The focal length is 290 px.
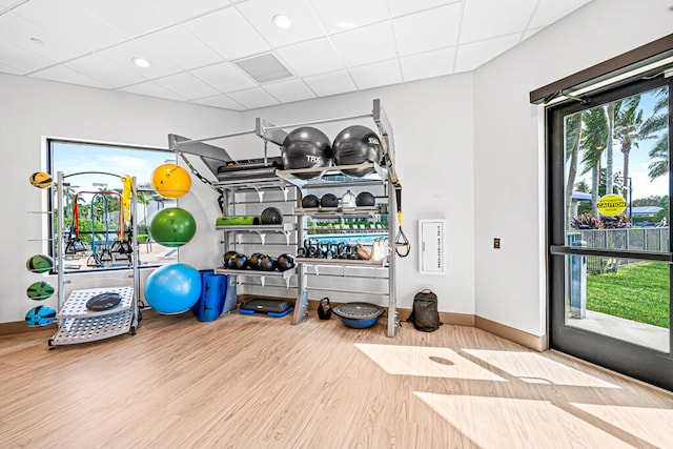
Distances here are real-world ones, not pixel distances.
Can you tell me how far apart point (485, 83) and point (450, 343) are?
10.0 ft

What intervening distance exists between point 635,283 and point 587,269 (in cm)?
36

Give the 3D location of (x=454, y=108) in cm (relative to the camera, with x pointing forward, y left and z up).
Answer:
(376, -152, 149)

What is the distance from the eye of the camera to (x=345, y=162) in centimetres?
309

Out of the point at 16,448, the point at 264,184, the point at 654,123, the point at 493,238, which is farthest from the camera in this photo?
the point at 264,184

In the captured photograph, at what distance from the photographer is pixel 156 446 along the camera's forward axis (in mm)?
1757

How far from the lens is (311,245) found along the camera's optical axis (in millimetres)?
3984

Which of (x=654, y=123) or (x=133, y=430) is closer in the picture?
(x=133, y=430)

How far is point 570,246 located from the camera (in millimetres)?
2902

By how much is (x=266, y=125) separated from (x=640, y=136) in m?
3.49

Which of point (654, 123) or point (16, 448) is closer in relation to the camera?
point (16, 448)

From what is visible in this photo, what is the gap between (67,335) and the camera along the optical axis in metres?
3.21

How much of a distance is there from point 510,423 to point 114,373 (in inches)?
127

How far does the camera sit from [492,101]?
11.2 ft

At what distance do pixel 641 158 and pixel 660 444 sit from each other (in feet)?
6.82

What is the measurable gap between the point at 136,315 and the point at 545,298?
15.5ft

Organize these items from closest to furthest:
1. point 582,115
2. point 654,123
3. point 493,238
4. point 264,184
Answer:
point 654,123, point 582,115, point 493,238, point 264,184

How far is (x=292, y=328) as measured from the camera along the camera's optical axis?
3.74 m

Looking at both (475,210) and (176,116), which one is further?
(176,116)

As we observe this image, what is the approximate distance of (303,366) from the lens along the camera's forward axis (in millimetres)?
2736

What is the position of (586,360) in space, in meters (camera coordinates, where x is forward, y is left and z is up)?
(2.76, -2.35, -1.28)

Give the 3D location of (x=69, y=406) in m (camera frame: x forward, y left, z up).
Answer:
(2.16, 1.97, -1.34)

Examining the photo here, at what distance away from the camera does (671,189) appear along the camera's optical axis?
223cm
